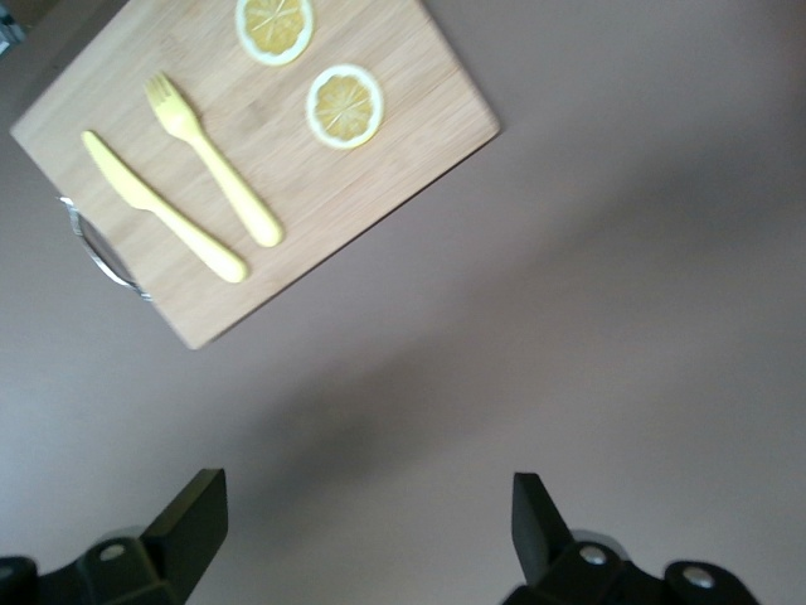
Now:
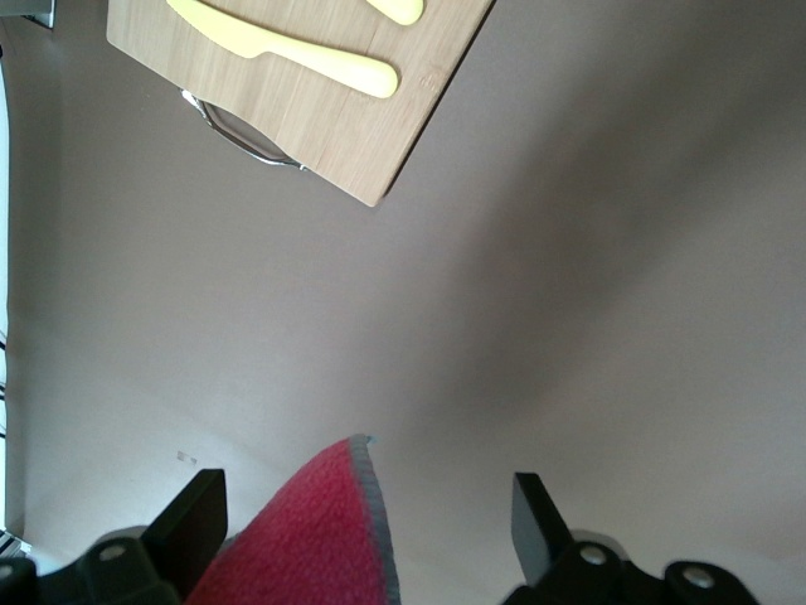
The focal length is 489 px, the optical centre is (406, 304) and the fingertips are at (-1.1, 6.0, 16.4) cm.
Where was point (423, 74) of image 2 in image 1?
[266, 280]
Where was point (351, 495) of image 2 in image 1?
out of view
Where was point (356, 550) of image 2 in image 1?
out of view
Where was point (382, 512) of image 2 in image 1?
out of view
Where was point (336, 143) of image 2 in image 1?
[183, 293]
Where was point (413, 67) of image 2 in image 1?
[260, 272]
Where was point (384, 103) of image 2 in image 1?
[229, 285]
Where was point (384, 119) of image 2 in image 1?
[226, 294]
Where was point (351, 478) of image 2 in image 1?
out of view
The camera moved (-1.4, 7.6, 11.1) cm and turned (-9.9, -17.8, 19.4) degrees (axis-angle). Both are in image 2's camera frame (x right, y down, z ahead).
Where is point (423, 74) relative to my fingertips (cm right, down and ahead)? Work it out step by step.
Same point in image 1: (266, 280)
Lens distortion: small
Without the rotation = (266, 280) rotated by (9.9, 17.8, -19.4) degrees = (404, 219)
Parallax in y = 219 - 74 = 145 px
Pixels from centre = 219 - 304 = -85 px
Depth = (focal length × move down - pixels from centre × move ahead) / parallax = (489 × 7.6 - (-85) × 11.1) / 145 = (3716.4 - (-943.5)) / 145 = 4659.9 / 145 = 32.1 cm
Right of the camera = (x - centre x) × depth / focal length = (423 - 406) × 32.1 / 489 = 1.1 cm
Down from the camera = (y - centre y) × depth / focal length = (74 - 304) × 32.1 / 489 = -15.1 cm
From the fingertips = (right, down, depth) - fingertips = (1.1, -15.1, 32.1) - (-1.1, 6.0, 16.4) = (2.2, -21.1, 15.7) cm
Would closing now pinch that exact spot? no
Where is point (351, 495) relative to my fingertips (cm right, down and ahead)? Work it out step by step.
Same point in image 1: out of view, so can't triangulate
Depth ≈ 14.7 cm
Right of the camera = (x - centre x) × depth / focal length = (351 - 406) × 14.7 / 489 = -1.7 cm
Down from the camera = (y - centre y) × depth / focal length = (495 - 304) × 14.7 / 489 = 5.7 cm
From the fingertips = (right, down, depth) - fingertips = (-1.7, 5.7, 14.7) - (-1.1, 6.0, 16.4) = (-0.6, -0.3, -1.7) cm
Would closing now pinch that exact spot? yes
